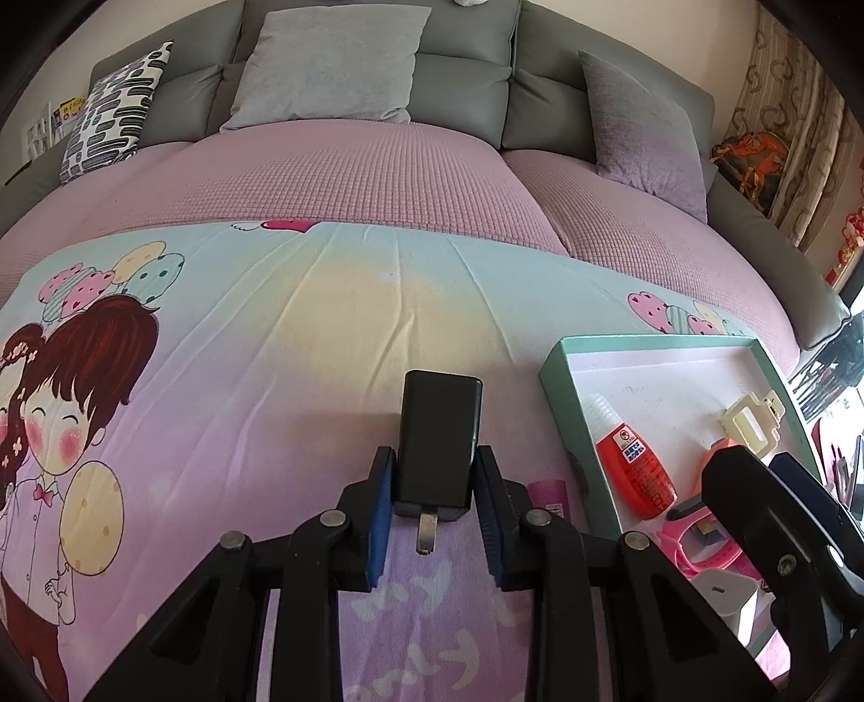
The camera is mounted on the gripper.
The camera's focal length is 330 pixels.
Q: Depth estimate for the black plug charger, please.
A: 114 millimetres.
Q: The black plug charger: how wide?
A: 26 millimetres.
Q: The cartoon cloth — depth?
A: 181 millimetres.
